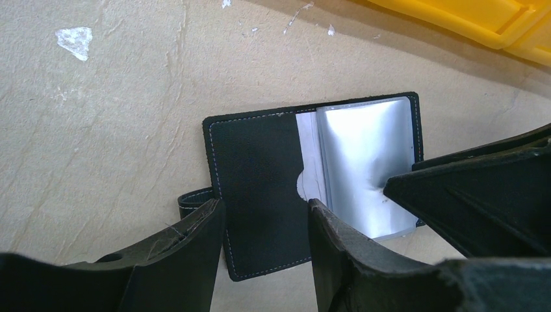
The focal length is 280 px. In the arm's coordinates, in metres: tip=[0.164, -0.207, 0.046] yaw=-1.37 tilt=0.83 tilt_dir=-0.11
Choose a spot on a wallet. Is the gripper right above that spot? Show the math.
Wallet: at (258, 142)
Going straight down, the gripper lands at: (253, 196)
Gap right in the image ≈ 0.004 m
Gap up in the image ≈ 0.033 m
Image right, in the arm's axes = (cos(yaw), sin(yaw)) = (cos(-1.37), sin(-1.37)) = (0.199, -0.980)
Image up, in the arm's axes = (-sin(yaw), cos(yaw)) = (0.980, 0.199)
Move = gap right · image right + gap up · image up = 0.004 · (0.199, -0.980) + 0.033 · (0.980, 0.199) = (0.033, 0.003) m
Target = tip + move = (0.164, -0.207) + (0.033, 0.003) = (0.197, -0.204) m
Length of the move = √(0.033² + 0.003²) = 0.033 m
Lined up (within 0.02 m)? 0.033 ≥ 0.02, so no
